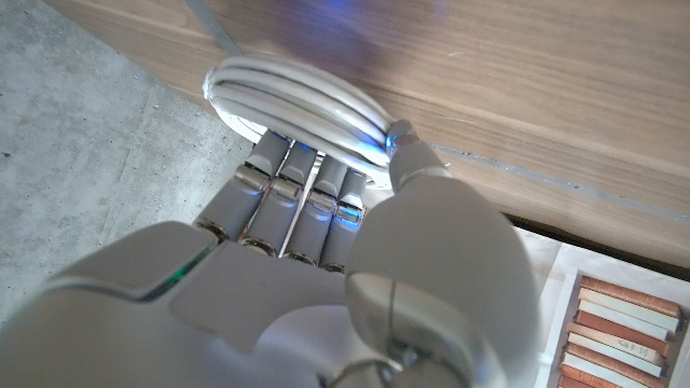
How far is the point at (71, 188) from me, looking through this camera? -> 0.322 m
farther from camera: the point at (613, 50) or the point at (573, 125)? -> the point at (573, 125)
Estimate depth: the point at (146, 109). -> 0.382 m
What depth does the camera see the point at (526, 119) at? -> 0.158 m
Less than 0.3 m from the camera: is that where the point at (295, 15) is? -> yes
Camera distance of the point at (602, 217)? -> 0.289 m
